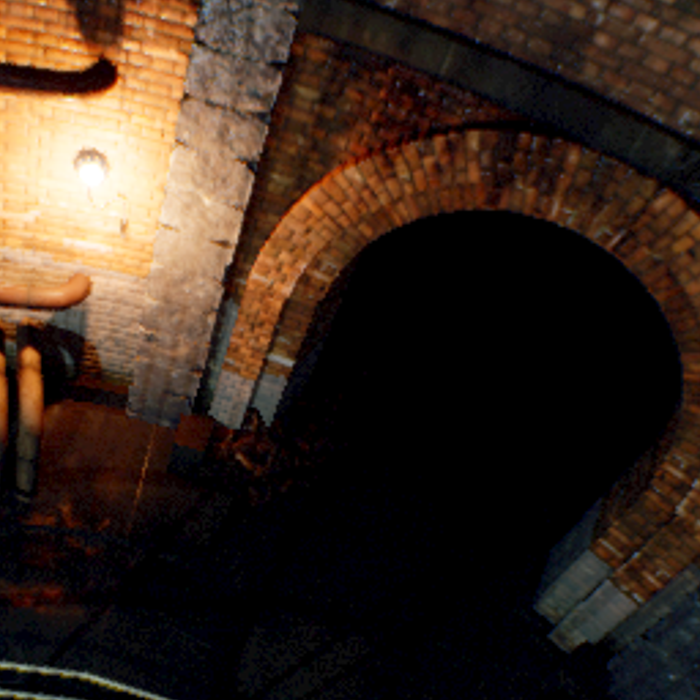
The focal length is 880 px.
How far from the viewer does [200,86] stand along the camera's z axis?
6645 mm

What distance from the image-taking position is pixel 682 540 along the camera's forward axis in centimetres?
750

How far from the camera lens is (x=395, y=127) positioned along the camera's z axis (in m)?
6.95

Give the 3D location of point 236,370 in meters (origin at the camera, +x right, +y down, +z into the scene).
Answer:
(-1.15, 0.25, 8.54)

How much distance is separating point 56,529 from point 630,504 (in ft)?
17.4

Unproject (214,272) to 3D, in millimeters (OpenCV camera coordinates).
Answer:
(-1225, -627, 7712)

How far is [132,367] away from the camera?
874 cm

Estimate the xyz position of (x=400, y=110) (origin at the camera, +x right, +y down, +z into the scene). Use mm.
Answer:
(299, -1671, 6862)

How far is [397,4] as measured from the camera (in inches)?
253

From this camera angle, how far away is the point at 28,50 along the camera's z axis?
652 centimetres

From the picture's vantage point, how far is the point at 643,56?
6.25 metres

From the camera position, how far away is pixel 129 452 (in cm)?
884

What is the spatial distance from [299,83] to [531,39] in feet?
5.30

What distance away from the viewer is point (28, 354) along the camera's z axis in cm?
785
